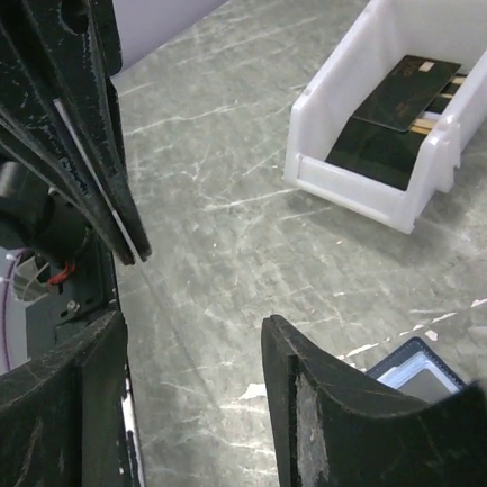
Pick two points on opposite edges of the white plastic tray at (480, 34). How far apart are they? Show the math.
Real size ≈ 12.7 cm
Edge pixels: (341, 41), (473, 132)
Size in pixels = √((473 - 341)² + (132 - 41)²) = 160 px
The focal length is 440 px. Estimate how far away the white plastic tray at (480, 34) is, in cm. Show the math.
Distance from the camera = focal length × real size / size in pixels = 440 × 12.7 / 160 = 34.9 cm
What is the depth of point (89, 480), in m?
0.082
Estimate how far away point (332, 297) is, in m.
0.360
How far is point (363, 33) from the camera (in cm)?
36.1
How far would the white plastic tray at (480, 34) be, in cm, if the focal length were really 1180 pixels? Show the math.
Distance from the camera = focal length × real size / size in pixels = 1180 × 12.7 / 160 = 93.7 cm
